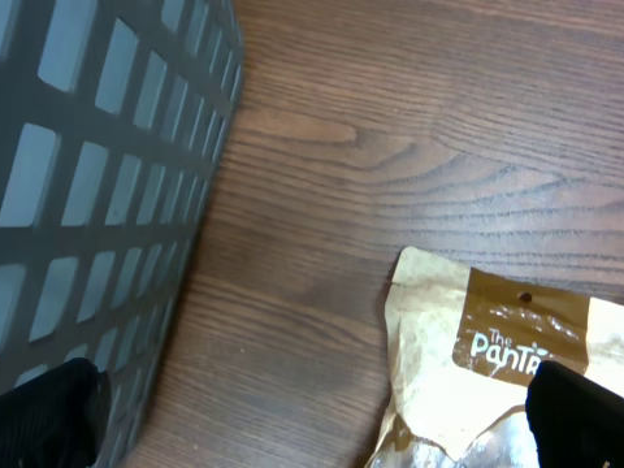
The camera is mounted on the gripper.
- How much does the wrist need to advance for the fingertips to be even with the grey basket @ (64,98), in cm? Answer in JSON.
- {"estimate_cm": 4.6}
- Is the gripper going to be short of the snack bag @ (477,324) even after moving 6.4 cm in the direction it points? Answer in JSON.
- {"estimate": true}
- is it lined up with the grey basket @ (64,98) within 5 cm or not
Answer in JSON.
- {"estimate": false}
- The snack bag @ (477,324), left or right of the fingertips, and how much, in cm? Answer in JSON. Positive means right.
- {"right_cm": 9.9}
